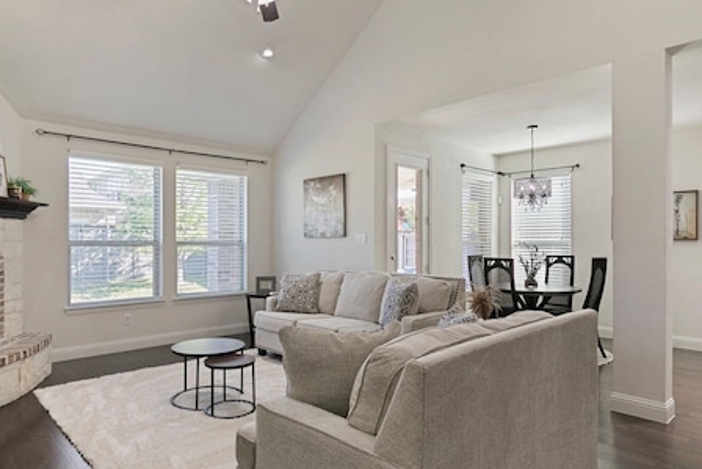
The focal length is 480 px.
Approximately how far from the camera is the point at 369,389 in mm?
1634

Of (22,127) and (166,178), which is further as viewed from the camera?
(166,178)

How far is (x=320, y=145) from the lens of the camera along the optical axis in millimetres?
6273

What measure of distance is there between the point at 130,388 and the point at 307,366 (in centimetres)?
289

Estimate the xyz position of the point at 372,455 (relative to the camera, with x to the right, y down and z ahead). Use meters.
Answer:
(0.06, 0.68, 1.49)

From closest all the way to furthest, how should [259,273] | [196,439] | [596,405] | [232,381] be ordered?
[596,405] < [196,439] < [232,381] < [259,273]

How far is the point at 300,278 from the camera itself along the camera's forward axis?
5455 mm

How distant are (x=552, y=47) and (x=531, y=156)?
3386 millimetres

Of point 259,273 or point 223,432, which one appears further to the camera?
point 259,273

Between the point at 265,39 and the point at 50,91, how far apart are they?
228cm

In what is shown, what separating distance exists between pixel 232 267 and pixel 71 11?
3623 mm

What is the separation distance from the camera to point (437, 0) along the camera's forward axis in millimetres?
4890

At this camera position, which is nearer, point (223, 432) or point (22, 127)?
point (223, 432)

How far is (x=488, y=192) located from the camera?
295 inches

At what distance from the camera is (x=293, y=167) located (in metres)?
6.67

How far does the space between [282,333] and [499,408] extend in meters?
0.85

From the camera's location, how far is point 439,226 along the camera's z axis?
6445 millimetres

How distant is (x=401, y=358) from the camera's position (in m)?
1.60

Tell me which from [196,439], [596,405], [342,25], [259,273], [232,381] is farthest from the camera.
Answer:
[259,273]

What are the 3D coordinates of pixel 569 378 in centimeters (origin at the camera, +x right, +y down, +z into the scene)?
(95, 63, 215)

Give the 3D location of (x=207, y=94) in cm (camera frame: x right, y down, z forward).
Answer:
(-171, -166, 558)

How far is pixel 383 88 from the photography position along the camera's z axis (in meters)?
5.51

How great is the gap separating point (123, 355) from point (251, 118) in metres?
3.28
